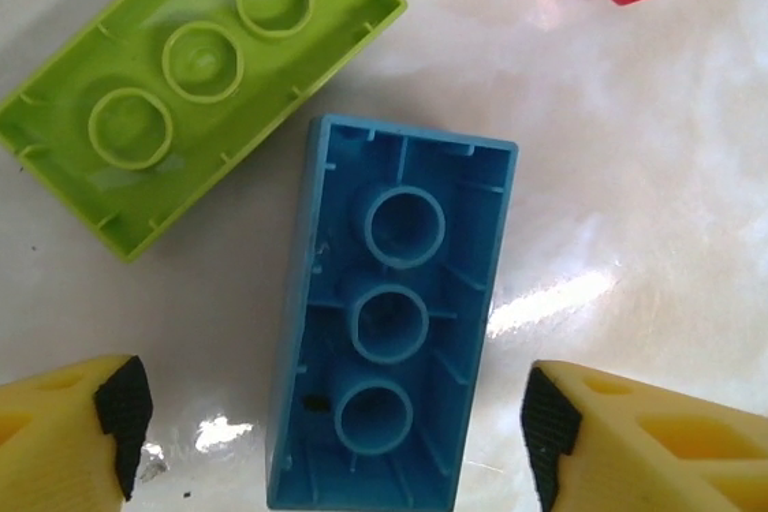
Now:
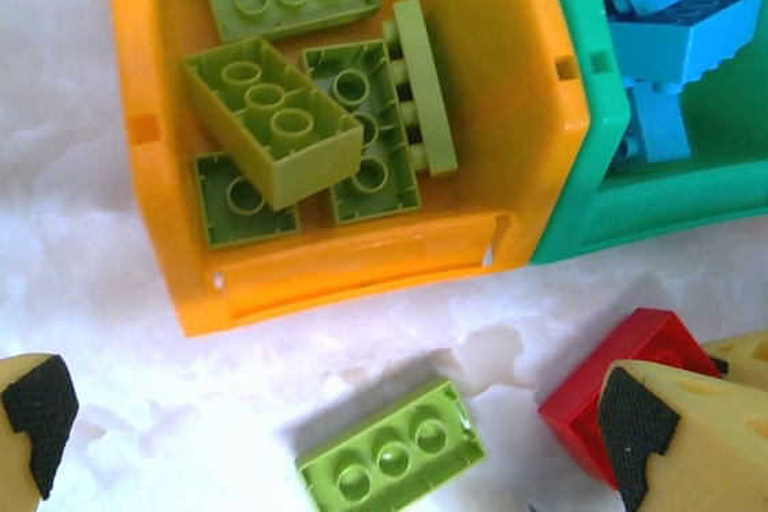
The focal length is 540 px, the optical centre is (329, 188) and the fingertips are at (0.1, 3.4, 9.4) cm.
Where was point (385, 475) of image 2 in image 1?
[197, 98]
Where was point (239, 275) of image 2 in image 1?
out of view
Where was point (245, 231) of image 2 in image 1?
out of view
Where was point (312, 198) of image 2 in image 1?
out of view
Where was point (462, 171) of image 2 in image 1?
out of view
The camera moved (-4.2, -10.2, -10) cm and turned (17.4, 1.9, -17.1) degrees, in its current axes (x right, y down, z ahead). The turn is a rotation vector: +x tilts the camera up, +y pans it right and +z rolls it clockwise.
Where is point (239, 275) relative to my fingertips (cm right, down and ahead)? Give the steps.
Match in image 1: out of view, so can't triangulate
Depth: about 15.9 cm
Right of the camera = (x - centre x) * depth / focal length = (239 - 329) * 15.9 / 540 = -2.6 cm
Down from the camera = (y - centre y) * depth / focal length = (275 - 188) * 15.9 / 540 = 2.6 cm
Offset = (right, down, depth) - fingertips = (-2.6, 2.6, 15.9) - (0.1, 3.4, 9.4) = (-2.7, -0.8, 6.5) cm
Between the fingers? no
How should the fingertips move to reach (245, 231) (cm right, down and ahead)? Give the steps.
Match in image 1: out of view, so can't triangulate
Depth: about 18.2 cm
Right of the camera = (x - centre x) * depth / focal length = (245 - 329) * 18.2 / 540 = -2.8 cm
Down from the camera = (y - centre y) * depth / focal length = (231 - 188) * 18.2 / 540 = 1.4 cm
Offset = (right, down, depth) - fingertips = (-2.8, 1.4, 18.2) - (0.1, 3.4, 9.4) = (-2.9, -2.0, 8.8) cm
Between the fingers? no
